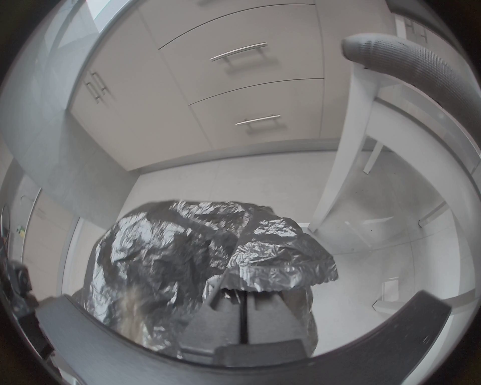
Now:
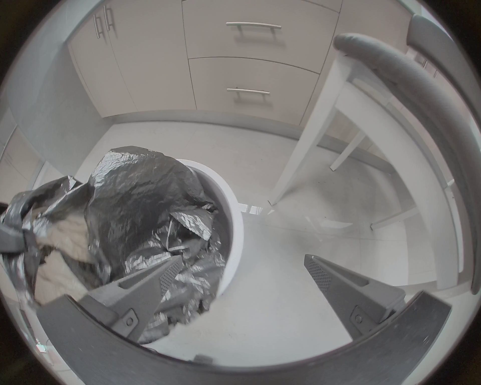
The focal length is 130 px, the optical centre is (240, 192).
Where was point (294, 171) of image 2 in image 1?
[331, 202]
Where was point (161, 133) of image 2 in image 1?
[185, 178]
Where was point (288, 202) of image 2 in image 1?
[329, 225]
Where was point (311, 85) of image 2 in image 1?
[320, 93]
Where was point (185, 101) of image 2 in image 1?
[200, 145]
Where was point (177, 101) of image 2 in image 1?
[193, 147]
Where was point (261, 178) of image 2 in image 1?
[295, 205]
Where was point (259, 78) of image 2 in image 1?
[265, 103]
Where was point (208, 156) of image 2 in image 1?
[236, 193]
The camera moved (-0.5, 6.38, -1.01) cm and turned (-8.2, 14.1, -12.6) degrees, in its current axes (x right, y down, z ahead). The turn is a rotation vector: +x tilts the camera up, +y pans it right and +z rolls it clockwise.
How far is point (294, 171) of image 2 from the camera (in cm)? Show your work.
In image 1: (331, 202)
Lens distortion: too large to triangulate
Depth ≈ 27.1 cm
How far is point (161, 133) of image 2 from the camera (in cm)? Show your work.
In image 1: (185, 178)
Lens distortion: too large to triangulate
Depth ≈ 59.3 cm
